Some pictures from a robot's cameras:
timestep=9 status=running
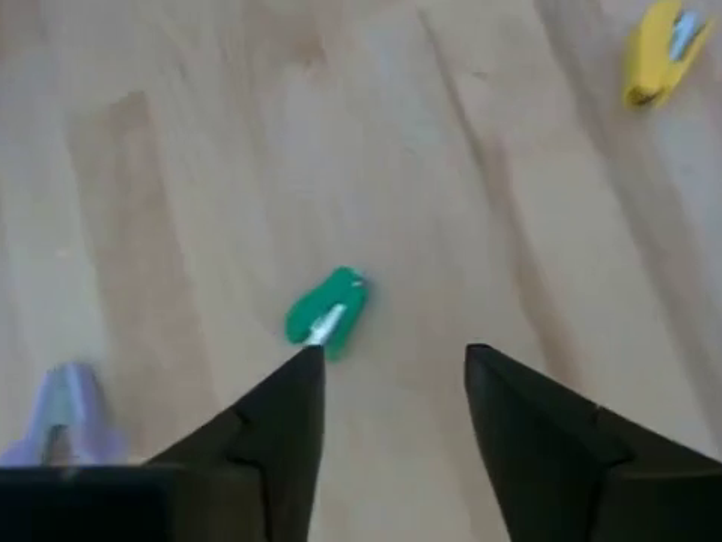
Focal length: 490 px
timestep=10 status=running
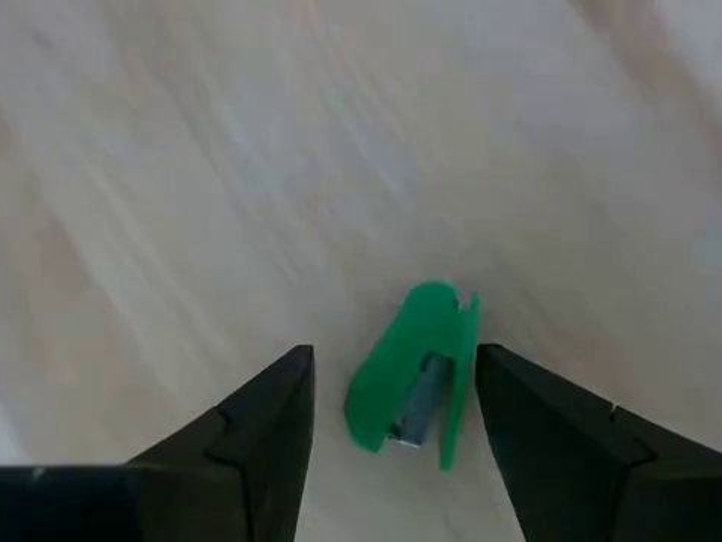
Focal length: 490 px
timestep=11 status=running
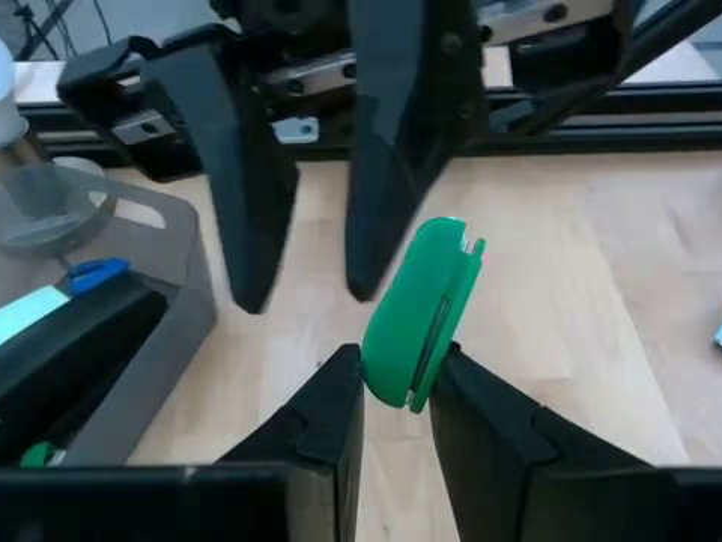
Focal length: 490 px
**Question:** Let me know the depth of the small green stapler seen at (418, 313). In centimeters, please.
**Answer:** 9.4

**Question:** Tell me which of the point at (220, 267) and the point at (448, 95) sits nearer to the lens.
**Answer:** point at (448, 95)

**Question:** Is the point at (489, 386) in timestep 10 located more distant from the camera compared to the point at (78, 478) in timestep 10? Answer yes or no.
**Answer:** Yes.

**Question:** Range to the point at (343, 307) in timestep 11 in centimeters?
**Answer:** 32.0

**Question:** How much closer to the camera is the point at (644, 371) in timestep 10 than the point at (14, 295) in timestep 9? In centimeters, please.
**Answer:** 13.2

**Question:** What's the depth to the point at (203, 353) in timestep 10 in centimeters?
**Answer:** 12.6

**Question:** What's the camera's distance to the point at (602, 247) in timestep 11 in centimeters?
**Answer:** 34.7

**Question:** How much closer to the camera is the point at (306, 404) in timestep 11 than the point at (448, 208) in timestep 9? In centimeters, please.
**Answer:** 13.4

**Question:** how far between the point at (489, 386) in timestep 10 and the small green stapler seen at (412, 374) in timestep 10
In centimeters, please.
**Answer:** 1.9

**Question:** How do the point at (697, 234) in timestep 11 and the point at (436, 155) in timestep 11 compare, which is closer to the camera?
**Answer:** point at (436, 155) in timestep 11

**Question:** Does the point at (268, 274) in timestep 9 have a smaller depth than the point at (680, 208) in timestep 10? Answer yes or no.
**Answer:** No.

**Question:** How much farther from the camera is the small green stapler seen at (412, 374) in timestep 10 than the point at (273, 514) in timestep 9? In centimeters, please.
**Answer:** 4.8

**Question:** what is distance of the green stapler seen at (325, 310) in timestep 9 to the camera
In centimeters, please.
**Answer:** 19.6

